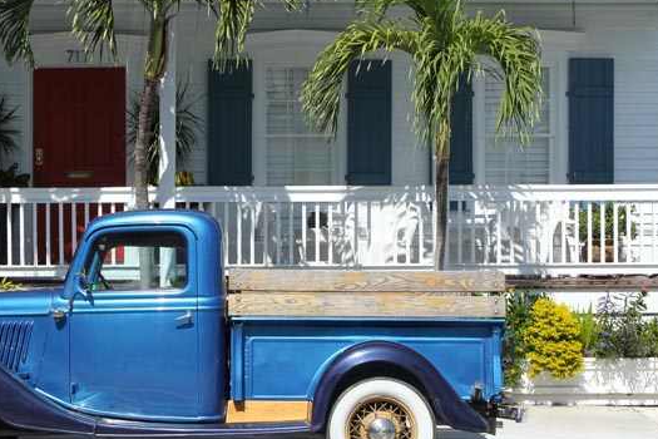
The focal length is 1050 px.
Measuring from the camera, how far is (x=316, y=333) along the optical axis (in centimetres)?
727

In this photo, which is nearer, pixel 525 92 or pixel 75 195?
pixel 525 92

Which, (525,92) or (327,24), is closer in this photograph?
(525,92)

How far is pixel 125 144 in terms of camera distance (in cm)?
1309

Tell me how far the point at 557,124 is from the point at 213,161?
14.3 ft

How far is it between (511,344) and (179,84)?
229 inches

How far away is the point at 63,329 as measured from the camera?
723cm

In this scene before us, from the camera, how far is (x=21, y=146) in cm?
1311

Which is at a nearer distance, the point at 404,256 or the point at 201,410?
the point at 201,410

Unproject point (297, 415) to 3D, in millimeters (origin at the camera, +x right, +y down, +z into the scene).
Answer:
(-217, 1347, 7242)

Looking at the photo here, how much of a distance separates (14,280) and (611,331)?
617cm

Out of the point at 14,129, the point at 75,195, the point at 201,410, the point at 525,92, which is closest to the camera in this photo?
the point at 201,410

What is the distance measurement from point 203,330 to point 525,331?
4155 millimetres

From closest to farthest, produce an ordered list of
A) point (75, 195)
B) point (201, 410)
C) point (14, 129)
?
point (201, 410)
point (75, 195)
point (14, 129)

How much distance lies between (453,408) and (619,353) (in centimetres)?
382

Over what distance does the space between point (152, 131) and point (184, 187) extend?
40.4 inches

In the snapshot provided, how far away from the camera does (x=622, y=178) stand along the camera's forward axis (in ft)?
44.5

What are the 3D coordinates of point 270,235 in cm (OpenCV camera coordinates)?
(-69, 18, 1221)

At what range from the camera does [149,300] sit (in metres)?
7.20

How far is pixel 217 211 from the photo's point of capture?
11.9 metres

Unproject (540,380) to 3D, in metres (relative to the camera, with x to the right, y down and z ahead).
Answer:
(2.07, 1.57, 10.43)

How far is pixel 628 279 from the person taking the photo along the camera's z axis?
37.9 feet

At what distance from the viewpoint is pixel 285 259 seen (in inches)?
471
